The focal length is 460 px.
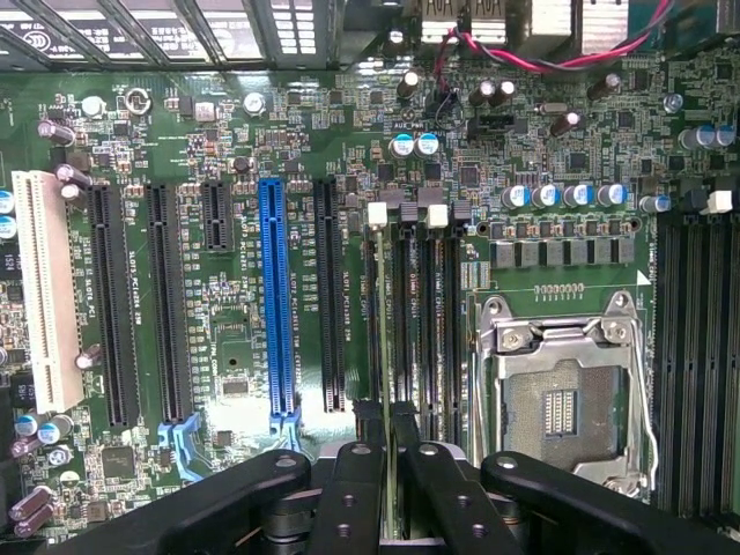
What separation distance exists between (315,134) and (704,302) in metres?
0.18

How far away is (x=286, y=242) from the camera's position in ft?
0.58

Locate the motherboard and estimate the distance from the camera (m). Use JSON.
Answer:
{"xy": [232, 115], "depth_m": 0.173}

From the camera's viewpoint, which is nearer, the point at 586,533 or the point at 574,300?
the point at 586,533

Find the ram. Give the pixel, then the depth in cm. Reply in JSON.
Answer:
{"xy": [384, 323], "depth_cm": 16.7}

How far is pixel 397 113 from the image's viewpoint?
179 millimetres

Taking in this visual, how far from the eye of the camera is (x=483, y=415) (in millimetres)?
191

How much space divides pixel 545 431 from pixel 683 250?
0.322 feet

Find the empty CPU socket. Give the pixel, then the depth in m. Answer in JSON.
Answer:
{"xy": [561, 392], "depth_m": 0.193}

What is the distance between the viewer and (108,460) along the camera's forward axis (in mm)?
180

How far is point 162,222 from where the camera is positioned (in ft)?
0.57

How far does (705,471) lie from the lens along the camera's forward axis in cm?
20.2

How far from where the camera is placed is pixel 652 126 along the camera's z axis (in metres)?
0.19

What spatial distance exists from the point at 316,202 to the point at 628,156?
0.13m

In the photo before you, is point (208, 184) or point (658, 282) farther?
point (658, 282)

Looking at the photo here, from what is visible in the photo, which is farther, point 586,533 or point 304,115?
point 304,115

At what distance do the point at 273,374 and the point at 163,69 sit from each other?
0.401 ft

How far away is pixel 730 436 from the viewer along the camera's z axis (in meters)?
0.20

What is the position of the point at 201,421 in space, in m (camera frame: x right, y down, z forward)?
(-0.067, 0.056, 0.183)

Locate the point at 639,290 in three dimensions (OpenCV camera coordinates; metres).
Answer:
(0.117, 0.003, 0.195)
